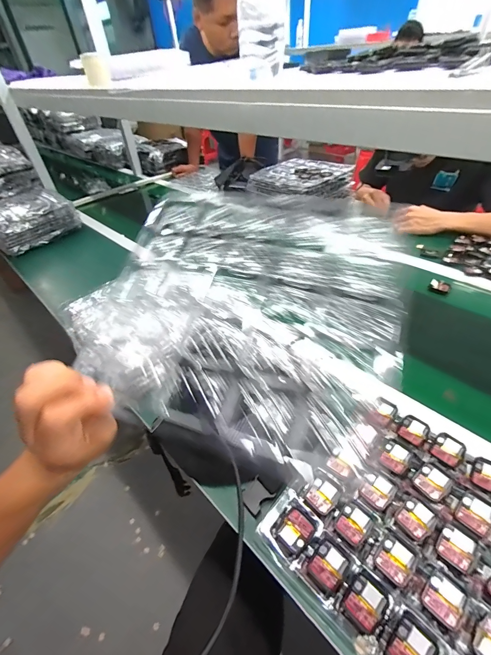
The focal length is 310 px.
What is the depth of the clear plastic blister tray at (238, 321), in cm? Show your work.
Endpoints: (66, 330), (401, 330)
True span ≈ 32.3 cm
Apparent span = 401 − 66 = 335 px
Depth = focal length × true span / apparent span = 310 × 32.3 / 335 = 29.9 cm
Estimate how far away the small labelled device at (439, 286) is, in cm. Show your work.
Endpoints: (428, 284), (450, 291)
True span ≈ 5.5 cm
Apparent span = √((450 − 428)² + (291 − 284)²) = 23 px
Depth = focal length × true span / apparent span = 310 × 5.5 / 23 = 74.1 cm
